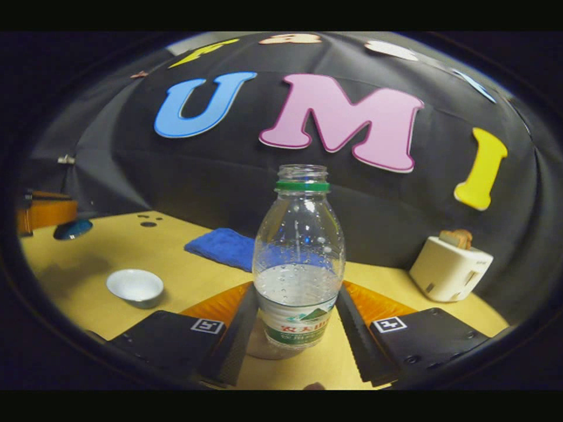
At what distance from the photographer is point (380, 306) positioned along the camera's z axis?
0.091 metres

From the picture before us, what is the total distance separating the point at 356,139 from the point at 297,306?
527mm

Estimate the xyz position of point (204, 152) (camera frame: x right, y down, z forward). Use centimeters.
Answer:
(-25.6, -22.7, 58.8)

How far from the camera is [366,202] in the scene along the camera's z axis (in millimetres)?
526

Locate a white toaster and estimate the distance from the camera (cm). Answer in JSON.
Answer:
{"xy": [449, 271], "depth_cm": 33.2}

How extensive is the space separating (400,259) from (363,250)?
0.145m

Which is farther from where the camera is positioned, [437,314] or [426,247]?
[426,247]

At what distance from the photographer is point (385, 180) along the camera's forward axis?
1.633 ft

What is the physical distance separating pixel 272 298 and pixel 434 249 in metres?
0.559

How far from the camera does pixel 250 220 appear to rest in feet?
2.013

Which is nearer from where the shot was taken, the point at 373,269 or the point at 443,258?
the point at 443,258

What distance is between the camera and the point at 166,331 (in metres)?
0.058

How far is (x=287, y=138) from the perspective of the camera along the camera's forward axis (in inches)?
20.84

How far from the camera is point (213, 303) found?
0.336ft

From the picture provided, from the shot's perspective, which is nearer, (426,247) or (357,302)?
(357,302)

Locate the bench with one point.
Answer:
(178,275)

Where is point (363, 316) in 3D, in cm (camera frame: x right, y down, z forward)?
(4.5, 6.5, 8.4)

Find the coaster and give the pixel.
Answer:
[263, 346]

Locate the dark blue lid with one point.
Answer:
(72, 229)

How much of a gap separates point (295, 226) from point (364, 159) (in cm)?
48.3

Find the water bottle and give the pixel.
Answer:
(299, 257)

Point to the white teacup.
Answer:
(135, 287)

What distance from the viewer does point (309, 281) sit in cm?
10.6
